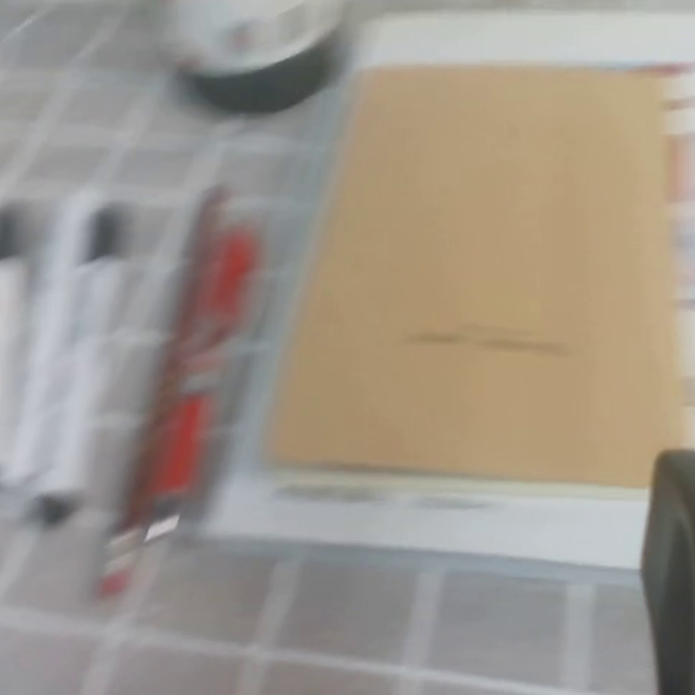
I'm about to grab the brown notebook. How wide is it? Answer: 137 mm
